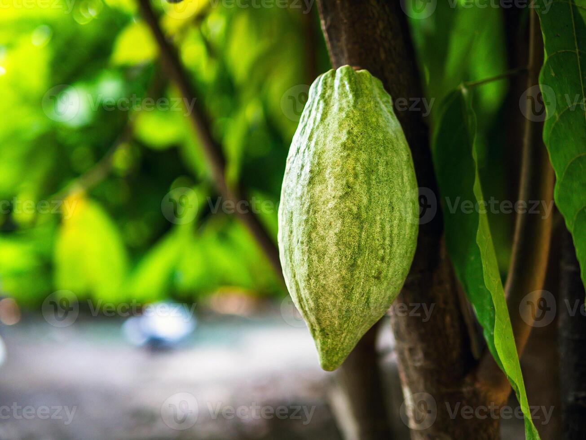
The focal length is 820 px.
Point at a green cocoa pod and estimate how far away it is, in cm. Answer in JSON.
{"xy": [346, 211], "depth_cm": 46.2}
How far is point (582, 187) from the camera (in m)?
0.466
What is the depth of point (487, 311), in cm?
48.5
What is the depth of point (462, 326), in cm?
54.3
